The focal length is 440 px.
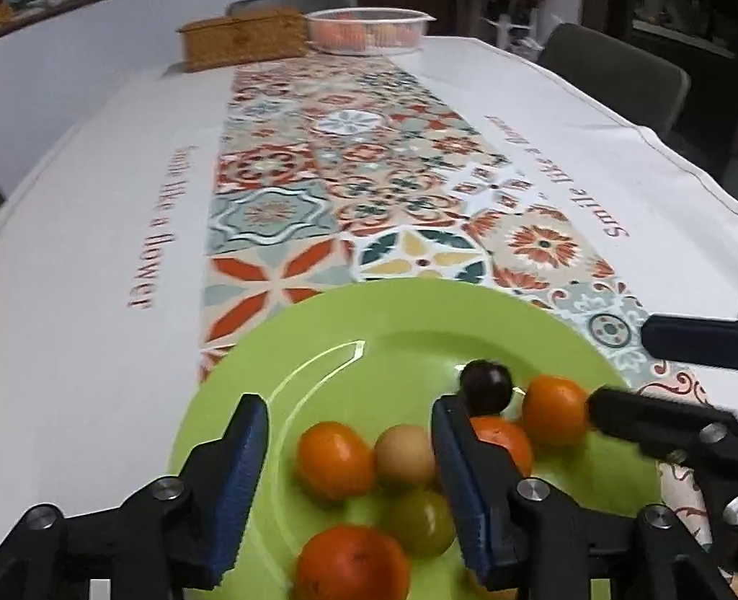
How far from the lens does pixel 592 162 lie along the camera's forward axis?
427mm

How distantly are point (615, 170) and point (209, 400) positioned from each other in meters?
0.45

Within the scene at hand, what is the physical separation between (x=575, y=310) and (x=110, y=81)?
6.187ft

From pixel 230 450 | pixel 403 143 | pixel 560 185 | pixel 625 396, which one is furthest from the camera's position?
pixel 403 143

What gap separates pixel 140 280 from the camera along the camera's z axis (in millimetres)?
287

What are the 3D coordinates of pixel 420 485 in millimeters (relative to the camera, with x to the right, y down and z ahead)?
(20, 72, 161)

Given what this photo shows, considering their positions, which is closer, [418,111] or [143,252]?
[143,252]

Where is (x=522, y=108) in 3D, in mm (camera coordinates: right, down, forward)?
(216, -264, 549)

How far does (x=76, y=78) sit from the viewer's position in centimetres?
132.8

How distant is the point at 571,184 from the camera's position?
38.7 cm

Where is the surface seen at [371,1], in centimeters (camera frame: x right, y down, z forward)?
(2.9, -150.0, 187.2)

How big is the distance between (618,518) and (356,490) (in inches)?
4.48

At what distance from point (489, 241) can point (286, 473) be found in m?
0.22

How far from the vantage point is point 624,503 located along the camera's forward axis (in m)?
0.15

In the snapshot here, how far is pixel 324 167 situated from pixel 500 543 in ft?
1.25

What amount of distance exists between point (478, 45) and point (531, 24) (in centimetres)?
117.2

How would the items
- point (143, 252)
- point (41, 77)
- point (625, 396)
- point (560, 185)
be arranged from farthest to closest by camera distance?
point (41, 77) > point (560, 185) > point (143, 252) > point (625, 396)

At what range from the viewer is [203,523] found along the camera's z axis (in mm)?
67

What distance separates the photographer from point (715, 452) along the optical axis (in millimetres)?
81

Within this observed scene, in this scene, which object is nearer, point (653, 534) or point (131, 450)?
point (653, 534)

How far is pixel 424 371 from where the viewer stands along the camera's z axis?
224 mm

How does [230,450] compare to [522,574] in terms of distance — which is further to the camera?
[230,450]

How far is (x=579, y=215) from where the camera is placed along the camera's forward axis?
1.134 ft
